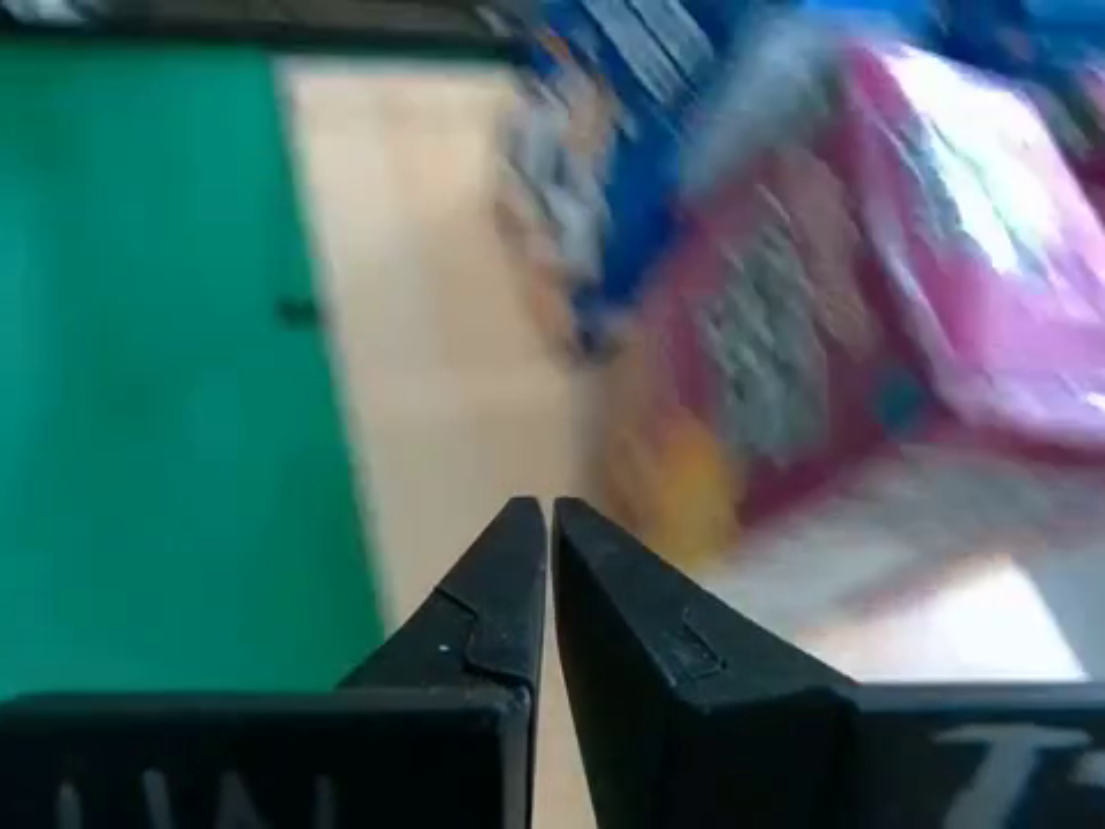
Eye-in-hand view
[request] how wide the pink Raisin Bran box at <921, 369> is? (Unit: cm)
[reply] 9.4 cm
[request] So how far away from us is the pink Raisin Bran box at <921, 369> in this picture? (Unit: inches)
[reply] 4.0 in
